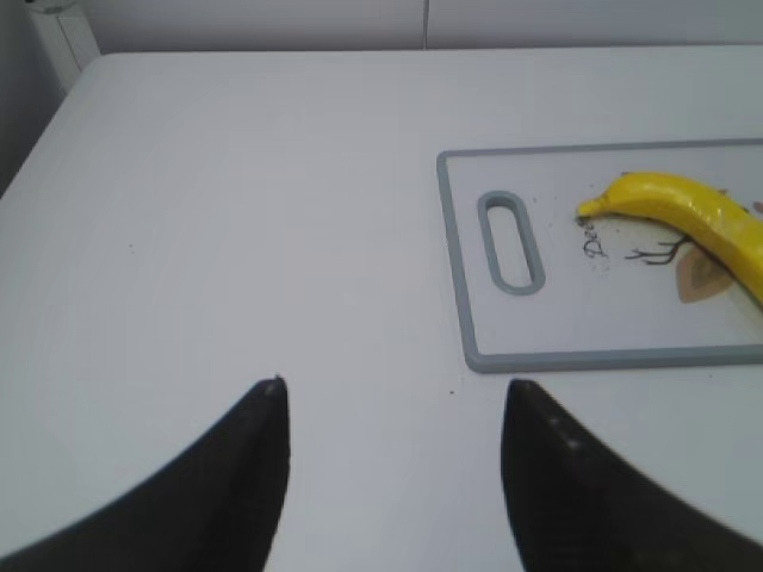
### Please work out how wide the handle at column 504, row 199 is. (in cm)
3.9 cm.

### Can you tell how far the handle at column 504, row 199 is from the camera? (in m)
0.495 m.

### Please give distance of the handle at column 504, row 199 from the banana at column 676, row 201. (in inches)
5.1 in.

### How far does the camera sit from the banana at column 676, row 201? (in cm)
44.8 cm.

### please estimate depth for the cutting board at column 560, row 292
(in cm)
42.8 cm.

